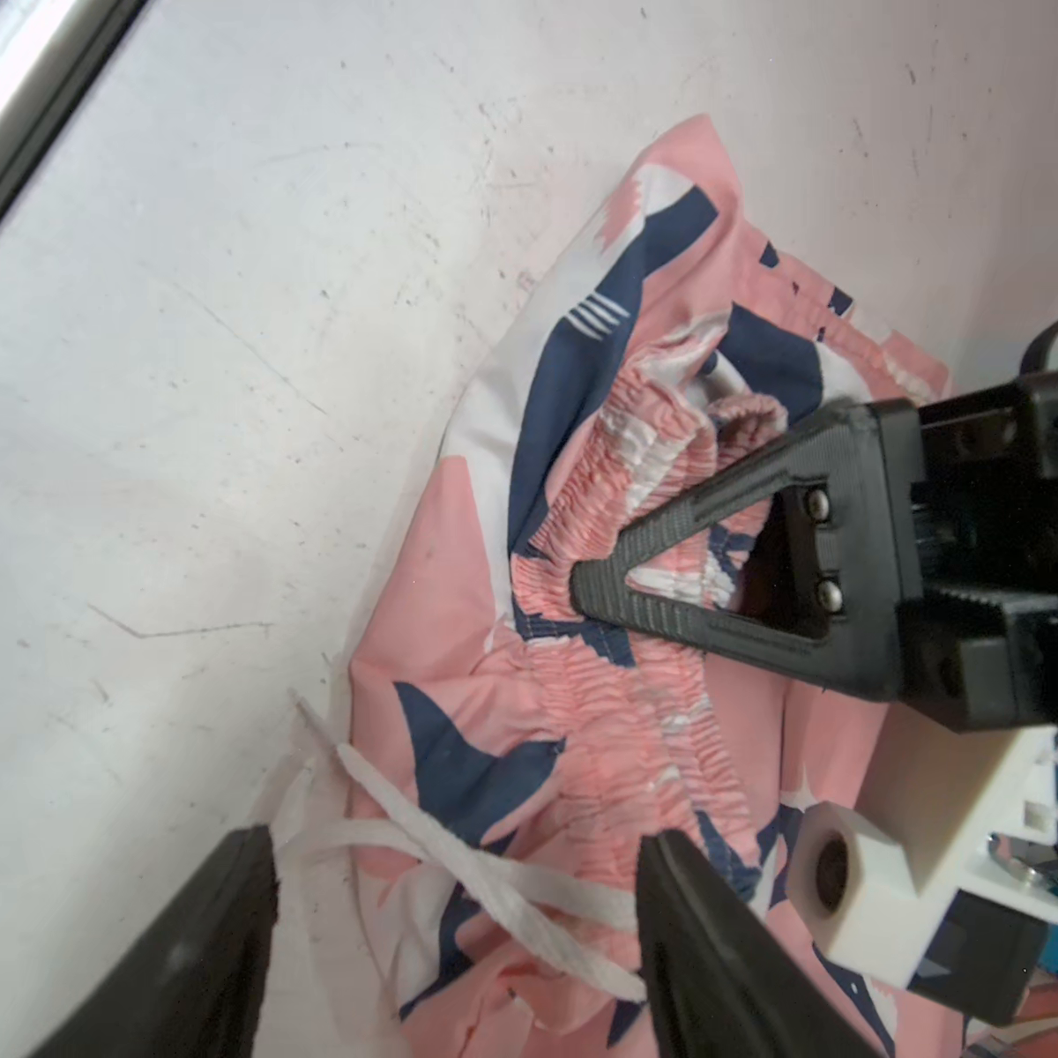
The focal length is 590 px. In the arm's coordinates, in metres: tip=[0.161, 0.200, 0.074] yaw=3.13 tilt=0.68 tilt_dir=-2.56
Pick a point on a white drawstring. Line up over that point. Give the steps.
White drawstring: at (446, 853)
Spot straight below the gripper: (330, 716)
Offset right in the image ≈ 0.013 m
Offset up in the image ≈ -0.021 m
Image right, in the arm's axes = (cos(yaw), sin(yaw)) = (cos(3.13), sin(3.13)) = (-1.000, 0.012)
Image up, in the arm's axes = (-sin(yaw), cos(yaw)) = (-0.012, -1.000)
Move = offset right · image right + offset up · image up = 0.013 · (-1.000, 0.012) + (-0.021) · (-0.012, -1.000) = (-0.013, 0.021) m
New position = tip + move = (0.161, 0.200) + (-0.013, 0.021) = (0.148, 0.221) m
Length of the move = √((-0.013)² + 0.021²) = 0.025 m
Lined up to begin with (within 0.02 m)? 0.025 ≥ 0.02, so no
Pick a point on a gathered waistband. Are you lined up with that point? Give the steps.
Gathered waistband: at (613, 733)
Spot straight below the gripper: (330, 716)
Offset right in the image ≈ 0.060 m
Offset up in the image ≈ -0.004 m
Image right, in the arm's axes = (cos(yaw), sin(yaw)) = (cos(3.13), sin(3.13)) = (-1.000, 0.012)
Image up, in the arm's axes = (-sin(yaw), cos(yaw)) = (-0.012, -1.000)
Move = offset right · image right + offset up · image up = 0.060 · (-1.000, 0.012) + (-0.004) · (-0.012, -1.000) = (-0.060, 0.005) m
New position = tip + move = (0.161, 0.200) + (-0.060, 0.005) = (0.101, 0.205) m
Length of the move = √((-0.060)² + 0.005²) = 0.060 m
Lined up (within 0.02 m)? 0.060 ≥ 0.02, so no
